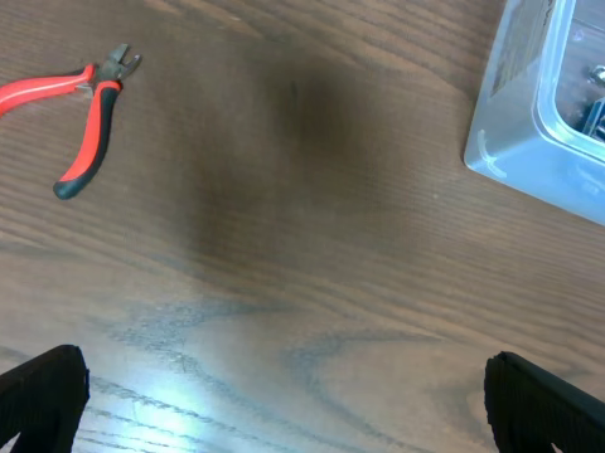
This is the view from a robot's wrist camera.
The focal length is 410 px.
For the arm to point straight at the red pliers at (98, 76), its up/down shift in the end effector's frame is 1.7 inches up.
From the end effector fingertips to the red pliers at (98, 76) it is 10.0 inches.
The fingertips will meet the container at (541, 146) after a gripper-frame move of 5.5 inches right, 0.6 inches up and 5.8 inches forward.
